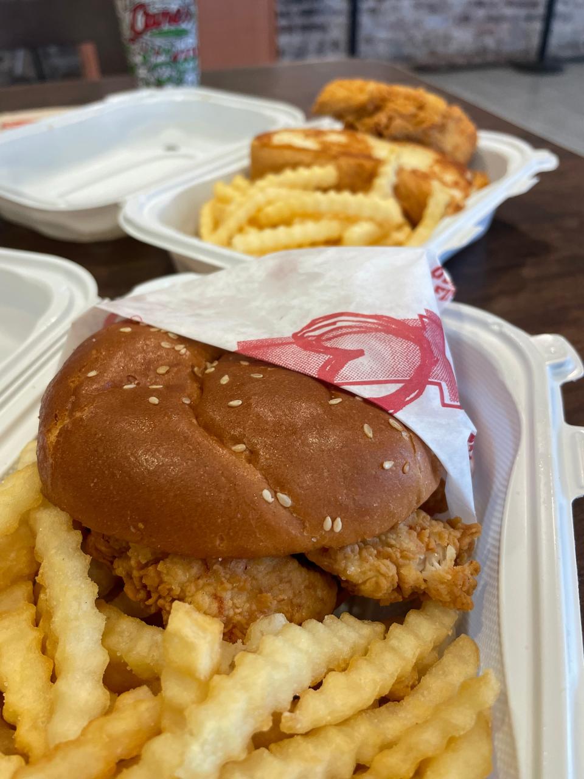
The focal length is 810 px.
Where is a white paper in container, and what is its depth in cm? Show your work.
Pixel: (335, 334)
Opposite edges: (101, 303), (456, 387)
Apparent size = √((456 − 101)² + (387 − 303)²) = 365 px
Physical size ≈ 11.5 cm
Depth = focal length × physical size ÷ apparent size = 810 × 11.5 ÷ 365 = 25.5 cm
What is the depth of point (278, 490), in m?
0.212
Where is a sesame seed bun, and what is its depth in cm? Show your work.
Pixel: (221, 450)
Opposite edges: (41, 419), (433, 490)
Apparent size = √((433 − 41)² + (490 − 419)²) = 398 px
Physical size ≈ 10.8 cm
Depth = focal length × physical size ÷ apparent size = 810 × 10.8 ÷ 398 = 22.0 cm
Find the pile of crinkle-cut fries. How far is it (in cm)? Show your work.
Pixel: (313, 213)
Opposite edges: (201, 213), (446, 209)
Apparent size = √((446 − 201)² + (213 − 209)²) = 245 px
Physical size ≈ 11.3 cm
Depth = focal length × physical size ÷ apparent size = 810 × 11.3 ÷ 245 = 37.4 cm
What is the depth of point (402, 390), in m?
0.234
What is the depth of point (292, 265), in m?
0.281
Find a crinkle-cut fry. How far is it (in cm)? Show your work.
Pixel: (69, 625)
Opposite edges: (58, 509), (78, 733)
Apparent size = √((78 − 58)² + (733 − 509)²) = 225 px
Physical size ≈ 5.6 cm
Depth = focal length × physical size ÷ apparent size = 810 × 5.6 ÷ 225 = 20.2 cm
